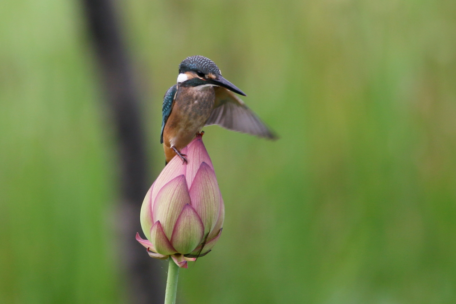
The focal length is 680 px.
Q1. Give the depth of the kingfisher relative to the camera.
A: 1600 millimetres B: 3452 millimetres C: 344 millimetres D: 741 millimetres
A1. D: 741 millimetres

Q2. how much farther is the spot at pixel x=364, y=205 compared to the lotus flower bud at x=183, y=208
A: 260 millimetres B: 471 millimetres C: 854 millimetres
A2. B: 471 millimetres

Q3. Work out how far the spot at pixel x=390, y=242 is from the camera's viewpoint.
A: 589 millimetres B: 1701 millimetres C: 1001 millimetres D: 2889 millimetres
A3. C: 1001 millimetres

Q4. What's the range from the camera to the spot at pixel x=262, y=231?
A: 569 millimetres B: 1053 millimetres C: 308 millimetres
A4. B: 1053 millimetres

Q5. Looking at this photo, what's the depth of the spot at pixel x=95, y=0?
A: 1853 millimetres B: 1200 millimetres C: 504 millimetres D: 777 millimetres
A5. D: 777 millimetres

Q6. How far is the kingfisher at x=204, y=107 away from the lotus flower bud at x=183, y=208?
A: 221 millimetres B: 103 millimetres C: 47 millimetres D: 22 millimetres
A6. A: 221 millimetres

